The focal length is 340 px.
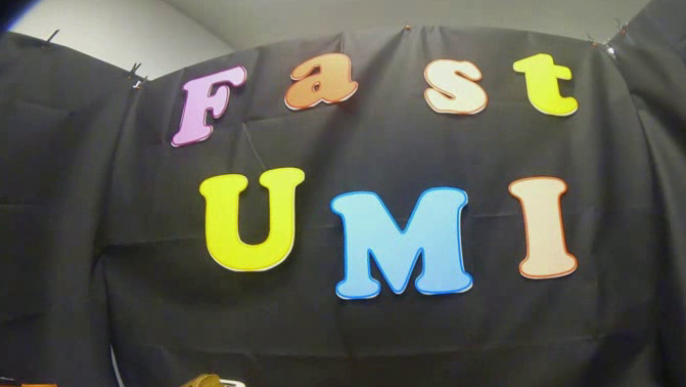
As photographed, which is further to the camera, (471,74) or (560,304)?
(471,74)

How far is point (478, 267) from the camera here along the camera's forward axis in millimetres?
720

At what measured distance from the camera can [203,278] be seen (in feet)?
2.777

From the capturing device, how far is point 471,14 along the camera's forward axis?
1.488 m

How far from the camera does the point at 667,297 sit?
0.497 m

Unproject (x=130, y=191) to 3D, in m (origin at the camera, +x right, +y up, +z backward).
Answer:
(-0.689, 0.050, -0.899)

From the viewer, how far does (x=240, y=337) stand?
0.782m

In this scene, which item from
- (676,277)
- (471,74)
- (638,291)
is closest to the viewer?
(676,277)

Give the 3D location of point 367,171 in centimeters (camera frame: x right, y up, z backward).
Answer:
(6.2, 6.5, -85.2)

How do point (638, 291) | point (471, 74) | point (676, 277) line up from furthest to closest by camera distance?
point (471, 74) > point (638, 291) > point (676, 277)

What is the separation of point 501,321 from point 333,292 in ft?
1.397

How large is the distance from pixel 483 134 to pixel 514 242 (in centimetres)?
34.2

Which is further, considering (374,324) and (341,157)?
(341,157)

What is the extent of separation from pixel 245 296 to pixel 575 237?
89.2cm

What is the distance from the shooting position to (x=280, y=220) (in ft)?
2.794

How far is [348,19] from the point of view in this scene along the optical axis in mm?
1746

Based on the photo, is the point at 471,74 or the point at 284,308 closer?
the point at 284,308

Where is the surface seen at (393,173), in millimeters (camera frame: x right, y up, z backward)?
(126, 59, -838)

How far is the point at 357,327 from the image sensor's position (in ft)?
2.413

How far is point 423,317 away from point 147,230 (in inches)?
33.78

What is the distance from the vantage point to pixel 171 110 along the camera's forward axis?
1.002 m

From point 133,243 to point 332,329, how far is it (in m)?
0.695

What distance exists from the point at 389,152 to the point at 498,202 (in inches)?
12.55
